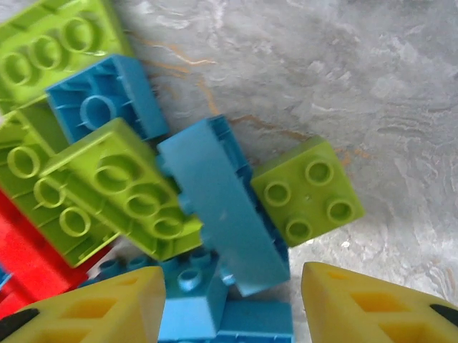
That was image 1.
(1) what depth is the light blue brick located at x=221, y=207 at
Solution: 9.5 cm.
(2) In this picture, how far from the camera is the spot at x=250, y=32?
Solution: 10.9 cm.
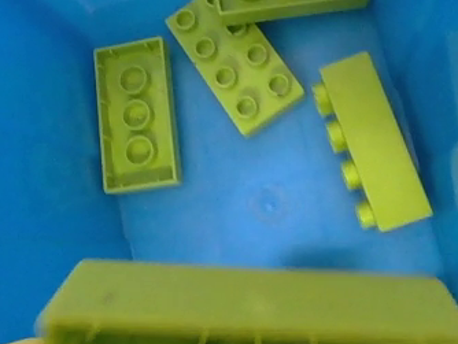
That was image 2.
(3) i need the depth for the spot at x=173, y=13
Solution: 24.3 cm.
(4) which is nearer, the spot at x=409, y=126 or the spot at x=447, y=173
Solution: The spot at x=447, y=173.
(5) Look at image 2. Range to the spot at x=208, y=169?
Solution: 23.2 cm.
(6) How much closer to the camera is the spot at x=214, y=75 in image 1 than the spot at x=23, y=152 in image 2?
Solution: 5.7 cm.
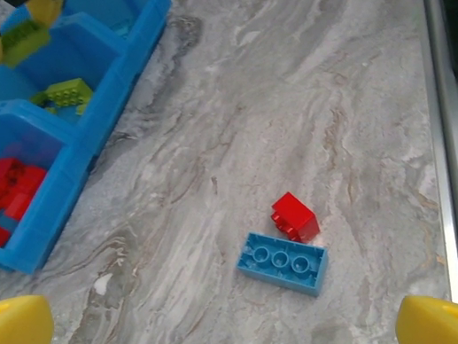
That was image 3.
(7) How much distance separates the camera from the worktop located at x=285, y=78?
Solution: 41.2 cm.
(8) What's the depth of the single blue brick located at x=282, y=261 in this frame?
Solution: 27.4 cm.
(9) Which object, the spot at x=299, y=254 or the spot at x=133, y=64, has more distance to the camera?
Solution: The spot at x=133, y=64.
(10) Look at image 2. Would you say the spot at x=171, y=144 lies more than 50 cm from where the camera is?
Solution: No.
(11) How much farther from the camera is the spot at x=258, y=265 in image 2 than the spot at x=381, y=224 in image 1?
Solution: 10.3 cm.
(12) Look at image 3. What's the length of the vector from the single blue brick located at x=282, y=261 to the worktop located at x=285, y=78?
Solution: 22.8 cm.
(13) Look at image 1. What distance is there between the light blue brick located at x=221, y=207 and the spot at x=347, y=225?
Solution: 6.2 cm.
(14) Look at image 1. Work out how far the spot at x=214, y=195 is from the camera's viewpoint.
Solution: 9.4 cm.
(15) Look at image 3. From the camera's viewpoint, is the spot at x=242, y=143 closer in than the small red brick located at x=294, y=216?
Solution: No.
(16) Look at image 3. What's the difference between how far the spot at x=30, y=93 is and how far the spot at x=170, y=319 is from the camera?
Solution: 28.3 cm.
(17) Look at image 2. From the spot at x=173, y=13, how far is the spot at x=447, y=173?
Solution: 14.1 cm.
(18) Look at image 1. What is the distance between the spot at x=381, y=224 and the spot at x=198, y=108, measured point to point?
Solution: 9.3 cm.
